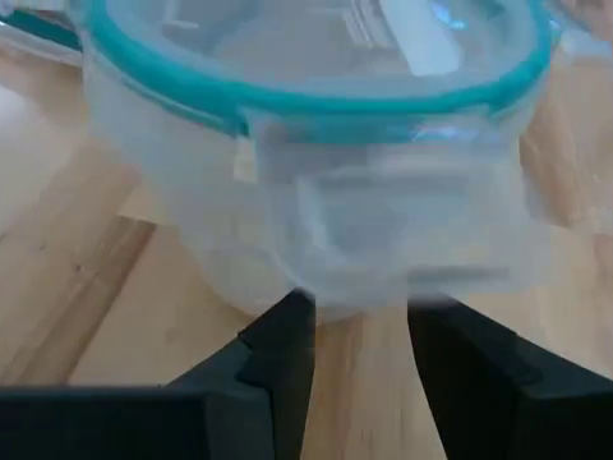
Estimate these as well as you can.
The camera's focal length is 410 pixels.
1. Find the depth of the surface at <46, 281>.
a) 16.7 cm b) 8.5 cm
a
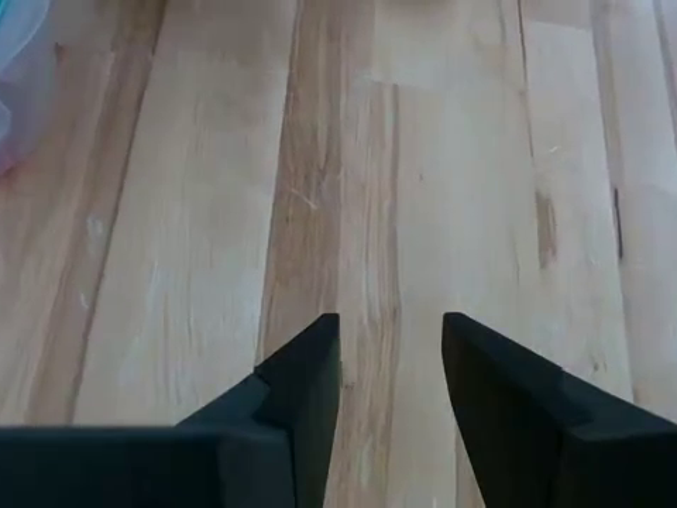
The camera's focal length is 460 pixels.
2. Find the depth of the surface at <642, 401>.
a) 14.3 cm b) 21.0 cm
b
